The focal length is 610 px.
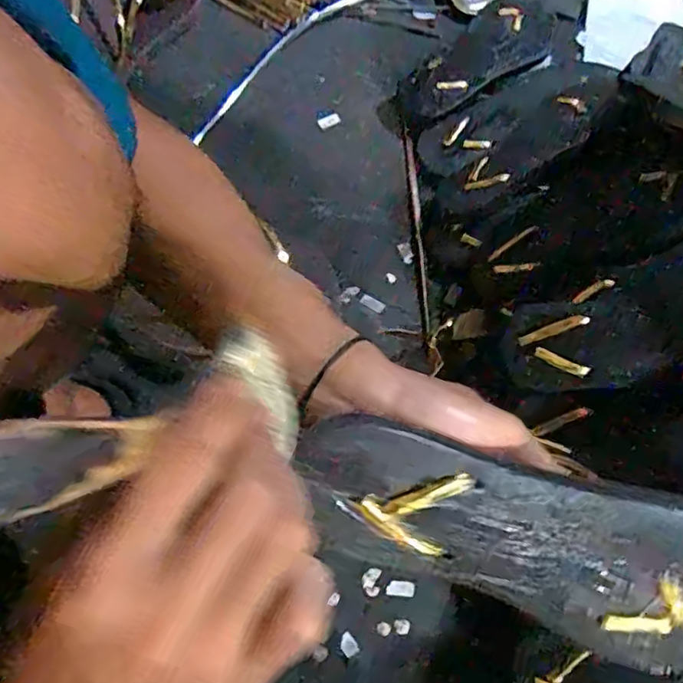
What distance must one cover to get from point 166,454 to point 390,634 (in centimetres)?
37.5

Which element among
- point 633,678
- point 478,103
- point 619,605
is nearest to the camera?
point 619,605

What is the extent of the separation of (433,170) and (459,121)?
0.204 ft

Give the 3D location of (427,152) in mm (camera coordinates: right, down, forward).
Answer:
(100, -204, 679)

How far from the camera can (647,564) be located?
249 millimetres

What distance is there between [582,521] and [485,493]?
0.147 feet

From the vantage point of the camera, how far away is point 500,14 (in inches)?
29.74

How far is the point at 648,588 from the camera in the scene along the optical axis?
0.255 metres

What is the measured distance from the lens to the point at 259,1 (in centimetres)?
76.9

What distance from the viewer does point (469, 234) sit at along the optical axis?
2.039 feet

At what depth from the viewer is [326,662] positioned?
19.10 inches

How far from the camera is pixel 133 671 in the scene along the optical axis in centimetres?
17.7

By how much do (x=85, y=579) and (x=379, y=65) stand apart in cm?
70.3

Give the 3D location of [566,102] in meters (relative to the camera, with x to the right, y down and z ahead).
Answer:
(0.243, -0.251, 0.641)

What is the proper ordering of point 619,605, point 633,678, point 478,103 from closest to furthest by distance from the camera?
point 619,605 < point 633,678 < point 478,103

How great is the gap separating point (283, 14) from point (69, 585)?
29.21 inches

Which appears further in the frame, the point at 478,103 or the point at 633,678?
the point at 478,103

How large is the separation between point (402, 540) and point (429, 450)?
0.151ft

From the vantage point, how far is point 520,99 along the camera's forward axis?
666 mm

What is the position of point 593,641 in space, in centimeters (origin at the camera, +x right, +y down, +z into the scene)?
(12.4, 14.7, 27.3)

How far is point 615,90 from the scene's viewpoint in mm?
625

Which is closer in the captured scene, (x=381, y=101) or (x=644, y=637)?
(x=644, y=637)
